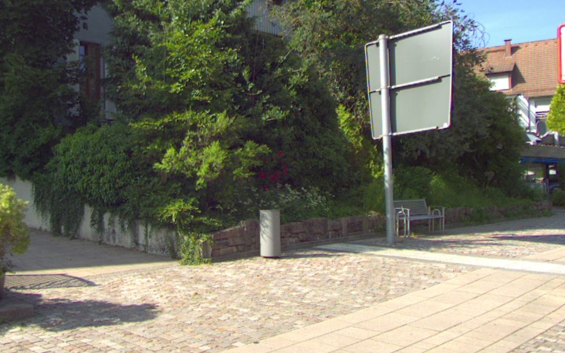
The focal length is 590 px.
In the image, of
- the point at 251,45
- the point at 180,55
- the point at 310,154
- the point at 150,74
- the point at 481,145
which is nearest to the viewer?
the point at 180,55

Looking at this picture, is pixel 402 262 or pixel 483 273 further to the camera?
pixel 402 262

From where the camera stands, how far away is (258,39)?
1574 cm

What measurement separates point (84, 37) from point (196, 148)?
387 inches

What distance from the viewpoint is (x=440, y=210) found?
16.3 meters

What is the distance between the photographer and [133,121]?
35.7ft

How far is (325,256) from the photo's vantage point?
1051 centimetres

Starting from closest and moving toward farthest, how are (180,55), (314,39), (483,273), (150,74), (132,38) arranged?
(483,273) → (180,55) → (150,74) → (132,38) → (314,39)

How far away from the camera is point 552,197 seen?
1046 inches

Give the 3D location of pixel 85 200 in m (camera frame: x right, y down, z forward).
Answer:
(-4.11, 0.49, 11.94)

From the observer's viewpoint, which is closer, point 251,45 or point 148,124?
point 148,124

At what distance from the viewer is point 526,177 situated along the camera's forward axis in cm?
2261

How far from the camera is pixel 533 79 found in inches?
2622

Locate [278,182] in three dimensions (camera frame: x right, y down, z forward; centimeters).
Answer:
(-13, 11, 1293)

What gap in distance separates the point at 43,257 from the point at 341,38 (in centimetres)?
1237

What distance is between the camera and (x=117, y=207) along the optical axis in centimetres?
1125

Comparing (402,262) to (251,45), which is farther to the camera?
(251,45)

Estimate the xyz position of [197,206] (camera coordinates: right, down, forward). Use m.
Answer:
(-1.53, 0.53, 10.64)

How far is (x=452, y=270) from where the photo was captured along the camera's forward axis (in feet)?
30.4

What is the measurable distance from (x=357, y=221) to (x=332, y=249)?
2.10 meters

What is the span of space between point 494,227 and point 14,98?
12222 millimetres

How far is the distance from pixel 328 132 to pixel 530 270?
6.68 meters

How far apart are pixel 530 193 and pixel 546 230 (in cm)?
760
